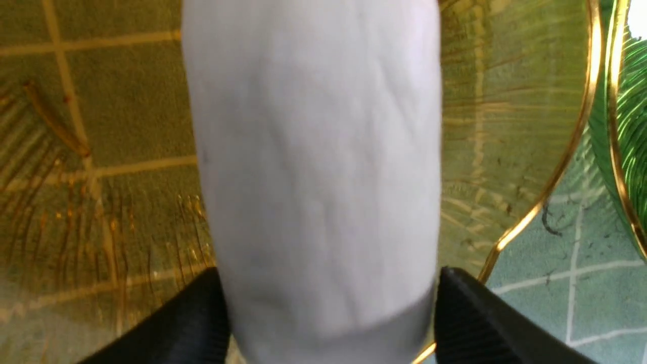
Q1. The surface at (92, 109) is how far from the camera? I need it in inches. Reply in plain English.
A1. The distance between the lens and the surface at (92, 109) is 5.7 in.

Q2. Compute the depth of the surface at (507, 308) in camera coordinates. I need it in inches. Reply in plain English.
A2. Relative to the camera, the surface at (507, 308) sits at a depth of 3.7 in.

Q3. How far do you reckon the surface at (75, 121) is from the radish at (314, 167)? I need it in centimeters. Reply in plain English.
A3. Going straight from the surface at (75, 121) to the radish at (314, 167) covers 10.2 cm.

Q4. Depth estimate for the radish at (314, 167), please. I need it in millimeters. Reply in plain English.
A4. Looking through the camera, the radish at (314, 167) is about 81 mm away.

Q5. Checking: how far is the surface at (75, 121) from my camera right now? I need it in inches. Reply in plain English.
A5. Along the camera's viewing axis, the surface at (75, 121) is 5.7 in out.

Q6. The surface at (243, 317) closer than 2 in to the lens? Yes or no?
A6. No.

